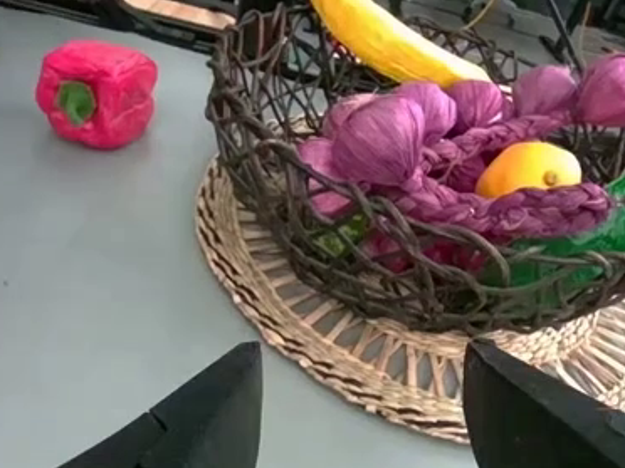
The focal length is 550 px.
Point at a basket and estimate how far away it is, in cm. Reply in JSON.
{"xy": [457, 301], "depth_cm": 27.2}
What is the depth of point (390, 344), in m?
0.32
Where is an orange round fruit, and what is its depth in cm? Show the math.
Location: (536, 165)
Endpoints: (483, 174), (576, 159)
Apparent size = sqrt((576 - 483)^2 + (174 - 159)^2) = 94 px
True size: about 5.0 cm
Distance = focal length * true size / apparent size = 550 * 5.0 / 94 = 29.3 cm
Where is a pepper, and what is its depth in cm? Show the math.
Location: (99, 78)
Endpoints: (84, 143), (109, 44)
Apparent size = sqrt((109 - 84)^2 + (143 - 44)^2) = 102 px
True size: about 7.6 cm
Distance = focal length * true size / apparent size = 550 * 7.6 / 102 = 41.0 cm
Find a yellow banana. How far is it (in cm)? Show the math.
Location: (390, 47)
Endpoints: (372, 68), (403, 24)
Apparent size = sqrt((403 - 372)^2 + (68 - 24)^2) = 54 px
True size: about 3.7 cm
Distance = focal length * true size / apparent size = 550 * 3.7 / 54 = 37.7 cm
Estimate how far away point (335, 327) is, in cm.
32.0
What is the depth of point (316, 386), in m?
0.29
